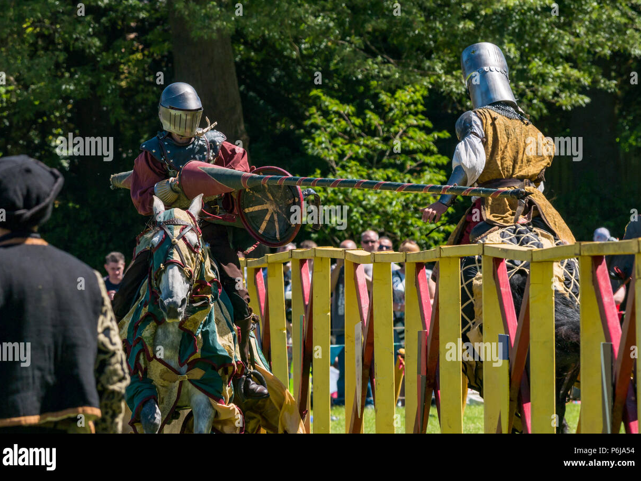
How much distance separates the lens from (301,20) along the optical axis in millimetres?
25342

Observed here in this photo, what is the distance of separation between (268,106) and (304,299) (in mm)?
17583

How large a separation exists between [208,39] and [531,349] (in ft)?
54.7

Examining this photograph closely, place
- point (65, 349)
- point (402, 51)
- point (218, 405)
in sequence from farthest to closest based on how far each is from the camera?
point (402, 51) → point (218, 405) → point (65, 349)

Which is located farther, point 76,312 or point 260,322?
point 260,322

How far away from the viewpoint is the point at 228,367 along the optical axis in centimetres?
1039

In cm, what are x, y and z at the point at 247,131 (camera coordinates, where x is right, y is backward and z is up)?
(-120, -3118, 180)

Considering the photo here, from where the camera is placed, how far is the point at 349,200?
77.5 ft

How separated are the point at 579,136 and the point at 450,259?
23058mm

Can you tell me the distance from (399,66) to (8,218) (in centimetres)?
2133

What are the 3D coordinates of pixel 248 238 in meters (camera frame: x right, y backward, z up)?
(-0.48, -12.69, 0.01)

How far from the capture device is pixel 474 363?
11476 mm

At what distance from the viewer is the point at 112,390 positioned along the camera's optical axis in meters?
6.59

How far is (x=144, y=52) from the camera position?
98.1ft

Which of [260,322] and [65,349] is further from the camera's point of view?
[260,322]

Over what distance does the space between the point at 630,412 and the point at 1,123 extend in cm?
2425

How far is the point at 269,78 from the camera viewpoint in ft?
104

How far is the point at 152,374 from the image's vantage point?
10.1 meters

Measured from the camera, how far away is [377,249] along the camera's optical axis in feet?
63.6

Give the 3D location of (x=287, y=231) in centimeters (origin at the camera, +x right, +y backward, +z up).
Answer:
(-19, -1127, 6)

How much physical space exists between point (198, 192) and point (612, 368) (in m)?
3.76

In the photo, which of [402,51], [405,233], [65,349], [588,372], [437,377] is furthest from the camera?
[402,51]

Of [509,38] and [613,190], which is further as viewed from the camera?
[613,190]
